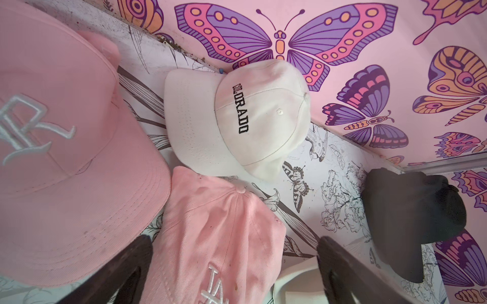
Q: Suppose the pink cap at (x=219, y=244) is pushed on its right side, camera view. Does it slide toward the black cap at (x=413, y=206)?
A: no
Q: Swiping the black cap at (x=413, y=206) toward the gripper: left or right, from the camera's view?
A: left
Q: First claim: the pink cap at (x=219, y=244) is not nearer the camera than the black cap at (x=413, y=206). Second claim: the black cap at (x=413, y=206) is not nearer the camera than the pink cap at (x=219, y=244). Which is mistaken, the first claim or the second claim?
A: the first claim
